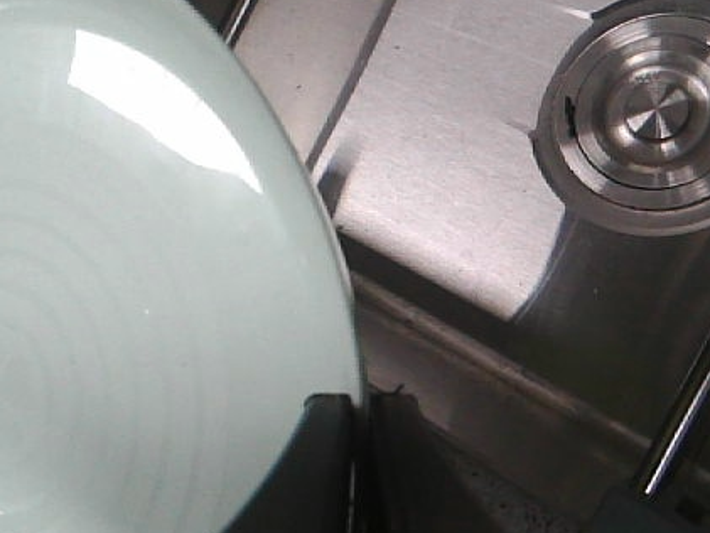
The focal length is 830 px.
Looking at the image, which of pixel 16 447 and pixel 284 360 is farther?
pixel 16 447

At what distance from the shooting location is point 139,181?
0.159 meters

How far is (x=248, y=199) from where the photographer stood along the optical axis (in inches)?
5.79

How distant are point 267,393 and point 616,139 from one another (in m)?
0.362

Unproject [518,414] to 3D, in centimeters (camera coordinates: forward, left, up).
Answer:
(45.9, -8.9, -8.0)

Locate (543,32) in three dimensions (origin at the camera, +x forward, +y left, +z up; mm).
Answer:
(486, -110, 137)

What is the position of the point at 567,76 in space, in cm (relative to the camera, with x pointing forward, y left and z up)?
(47.7, -12.1, 10.9)

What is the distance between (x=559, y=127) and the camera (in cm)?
47.5

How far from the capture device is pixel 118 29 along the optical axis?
0.154 metres

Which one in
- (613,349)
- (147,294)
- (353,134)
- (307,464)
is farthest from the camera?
(353,134)

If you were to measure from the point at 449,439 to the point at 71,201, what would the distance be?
0.607ft

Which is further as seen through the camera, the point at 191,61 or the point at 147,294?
the point at 147,294

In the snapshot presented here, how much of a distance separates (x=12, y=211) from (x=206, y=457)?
0.210 feet

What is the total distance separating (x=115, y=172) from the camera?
161 millimetres

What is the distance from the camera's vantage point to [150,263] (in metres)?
0.158

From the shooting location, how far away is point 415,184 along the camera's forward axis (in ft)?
1.651

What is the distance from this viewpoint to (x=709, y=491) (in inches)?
16.25

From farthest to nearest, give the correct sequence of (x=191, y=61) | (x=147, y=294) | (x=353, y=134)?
1. (x=353, y=134)
2. (x=147, y=294)
3. (x=191, y=61)

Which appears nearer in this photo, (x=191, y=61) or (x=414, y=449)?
(x=414, y=449)

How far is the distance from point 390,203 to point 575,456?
0.590 feet

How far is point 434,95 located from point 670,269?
0.173m

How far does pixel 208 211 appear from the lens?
0.502ft

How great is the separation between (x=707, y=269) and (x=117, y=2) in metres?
0.365
